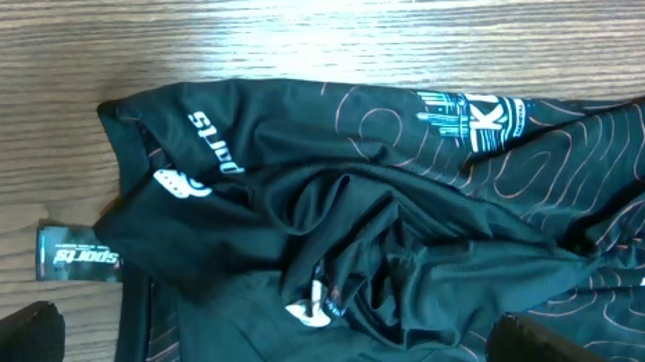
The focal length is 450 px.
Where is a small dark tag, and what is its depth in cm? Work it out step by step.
Pixel: (75, 258)
Edge pixels: (78, 278), (79, 226)
Size in pixels = √((79 - 78)² + (278 - 226)²) = 52 px
True size ≈ 2.9 cm
Depth = focal length × true size / size in pixels = 450 × 2.9 / 52 = 25.1 cm
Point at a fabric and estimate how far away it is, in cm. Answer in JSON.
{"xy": [458, 207], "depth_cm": 23.9}
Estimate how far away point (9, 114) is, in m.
0.23
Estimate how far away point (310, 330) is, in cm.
22.9
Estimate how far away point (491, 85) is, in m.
0.26
